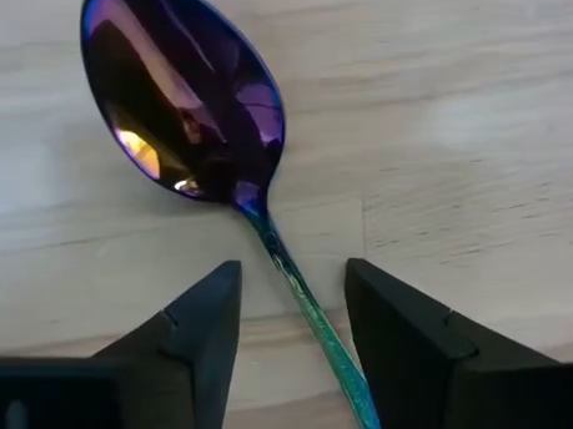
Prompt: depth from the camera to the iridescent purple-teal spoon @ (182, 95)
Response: About 80 mm

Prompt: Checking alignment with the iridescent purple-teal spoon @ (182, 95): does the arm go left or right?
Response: Left

